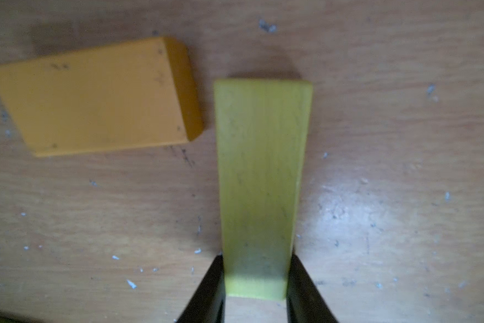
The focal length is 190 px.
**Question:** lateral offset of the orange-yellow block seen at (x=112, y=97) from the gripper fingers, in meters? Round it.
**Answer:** left by 0.04 metres

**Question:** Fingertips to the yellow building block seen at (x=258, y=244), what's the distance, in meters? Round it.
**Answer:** approx. 0.03 metres

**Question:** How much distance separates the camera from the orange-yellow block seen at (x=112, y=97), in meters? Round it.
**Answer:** approx. 0.06 metres

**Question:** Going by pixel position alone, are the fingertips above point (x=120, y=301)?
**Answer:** yes

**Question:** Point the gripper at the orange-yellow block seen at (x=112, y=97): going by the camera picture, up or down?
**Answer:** up

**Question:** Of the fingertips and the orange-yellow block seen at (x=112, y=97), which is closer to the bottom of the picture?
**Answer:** the fingertips

